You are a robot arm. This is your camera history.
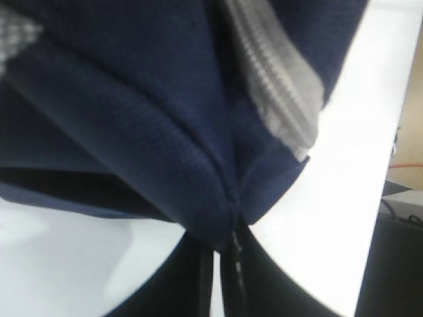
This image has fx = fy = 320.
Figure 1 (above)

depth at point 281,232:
19.9 centimetres.
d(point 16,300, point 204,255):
16.1 centimetres.
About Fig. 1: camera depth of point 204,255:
8.6 centimetres.
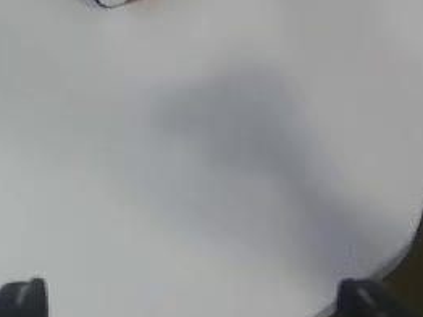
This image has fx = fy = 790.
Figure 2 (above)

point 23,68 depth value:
48.7 centimetres.
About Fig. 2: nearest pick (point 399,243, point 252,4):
Point 399,243.
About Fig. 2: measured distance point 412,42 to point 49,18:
22.8 centimetres.
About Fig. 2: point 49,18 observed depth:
50.8 centimetres.
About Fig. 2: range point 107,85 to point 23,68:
5.6 centimetres.
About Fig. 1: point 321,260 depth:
19.6 centimetres.
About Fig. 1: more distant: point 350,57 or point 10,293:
Point 350,57.
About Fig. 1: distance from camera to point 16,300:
18.8 centimetres.
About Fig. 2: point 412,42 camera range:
48.3 centimetres.
